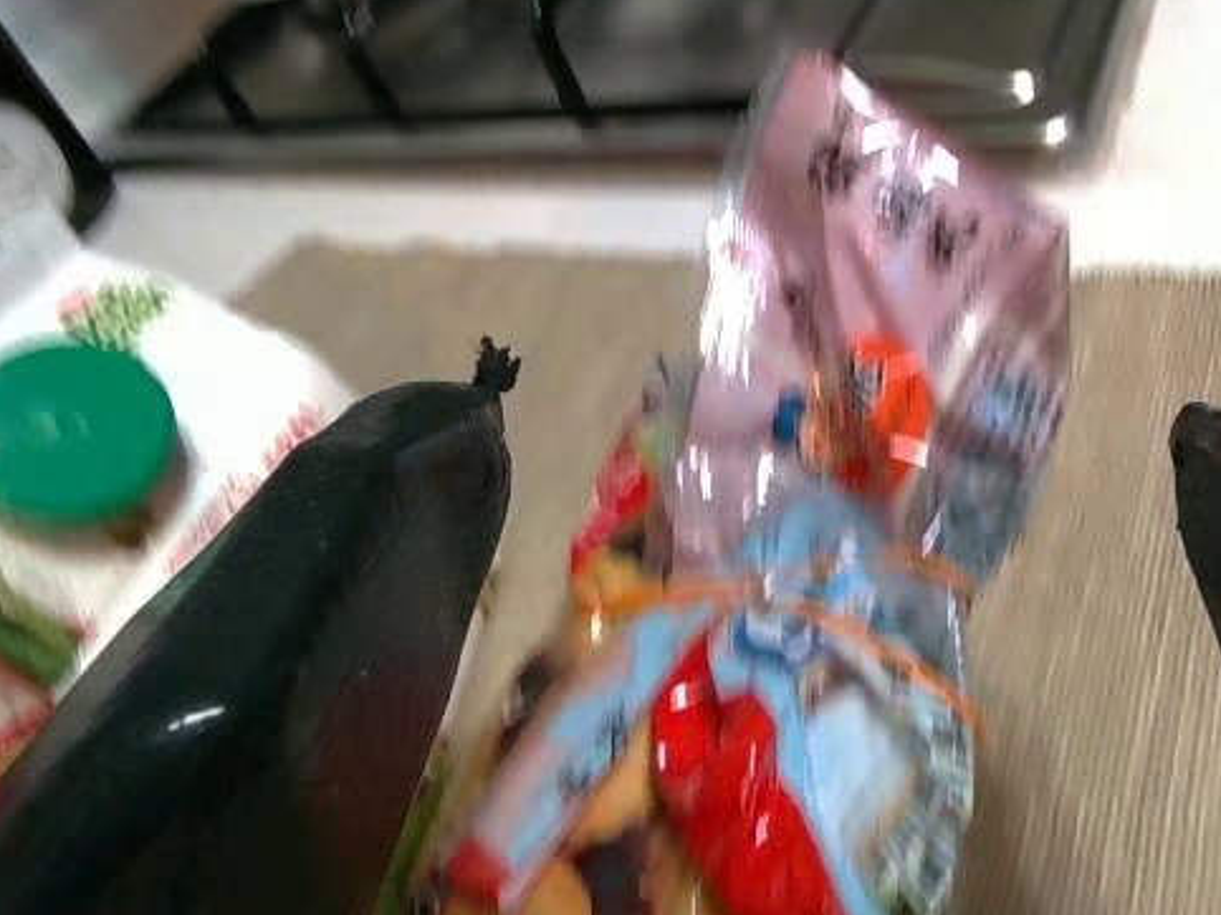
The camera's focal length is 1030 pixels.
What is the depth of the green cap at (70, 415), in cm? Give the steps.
Real size: about 2.9 cm
Opposite edges: (51, 533), (83, 341)
Size in the image = sqrt((83 - 51)^2 + (533 - 341)^2) = 195 px
Depth = focal length * real size / size in the image = 1030 * 2.9 / 195 = 15.3 cm
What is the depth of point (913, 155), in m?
0.148
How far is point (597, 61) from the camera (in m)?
0.362
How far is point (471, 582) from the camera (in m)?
0.091
